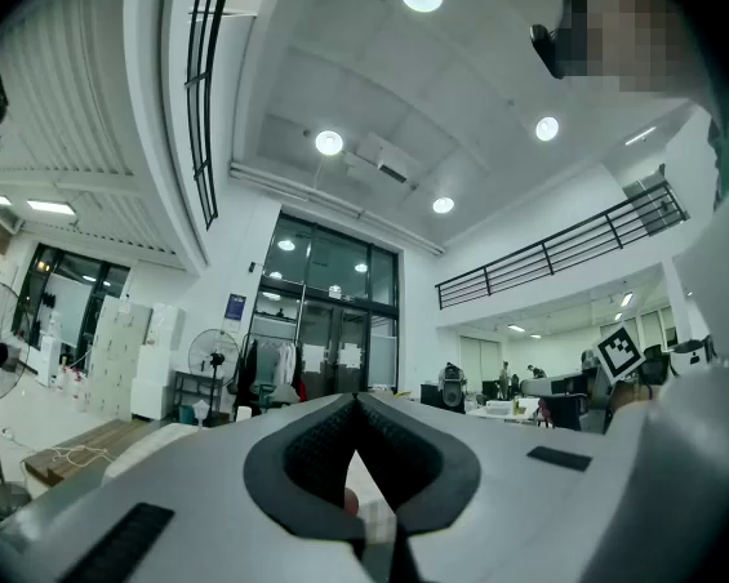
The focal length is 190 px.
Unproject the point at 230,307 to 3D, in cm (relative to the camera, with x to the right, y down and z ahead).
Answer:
(-237.2, 27.1, 301.7)

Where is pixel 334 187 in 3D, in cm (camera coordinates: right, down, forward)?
(-78.2, -284.6, 496.5)

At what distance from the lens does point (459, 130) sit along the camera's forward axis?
361.1 centimetres

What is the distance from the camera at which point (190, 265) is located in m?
2.452

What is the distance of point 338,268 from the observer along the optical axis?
4963 mm

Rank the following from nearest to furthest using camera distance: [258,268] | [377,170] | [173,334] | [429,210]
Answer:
1. [173,334]
2. [258,268]
3. [377,170]
4. [429,210]

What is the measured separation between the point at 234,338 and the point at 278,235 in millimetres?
2575

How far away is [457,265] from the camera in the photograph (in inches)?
228.55

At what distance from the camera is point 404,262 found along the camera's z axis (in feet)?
18.924

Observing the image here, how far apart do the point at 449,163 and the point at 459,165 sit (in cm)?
29.5

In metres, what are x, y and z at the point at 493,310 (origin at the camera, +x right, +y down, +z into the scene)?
(3.241, 0.444, 4.440)

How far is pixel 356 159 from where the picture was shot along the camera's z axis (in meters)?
3.909

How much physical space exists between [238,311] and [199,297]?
746 millimetres

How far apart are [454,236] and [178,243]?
23.336 feet

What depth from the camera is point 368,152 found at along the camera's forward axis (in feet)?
12.672

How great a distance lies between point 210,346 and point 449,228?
721.3cm

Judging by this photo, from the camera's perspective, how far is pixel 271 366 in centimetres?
331.0

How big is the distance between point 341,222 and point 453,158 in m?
3.354

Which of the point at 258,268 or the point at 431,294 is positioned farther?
the point at 431,294

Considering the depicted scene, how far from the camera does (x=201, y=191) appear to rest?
7.759 ft

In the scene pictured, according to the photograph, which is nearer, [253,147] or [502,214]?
[253,147]

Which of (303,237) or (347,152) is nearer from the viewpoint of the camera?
(347,152)

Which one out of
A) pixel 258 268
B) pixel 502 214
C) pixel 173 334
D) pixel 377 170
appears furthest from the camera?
pixel 502 214
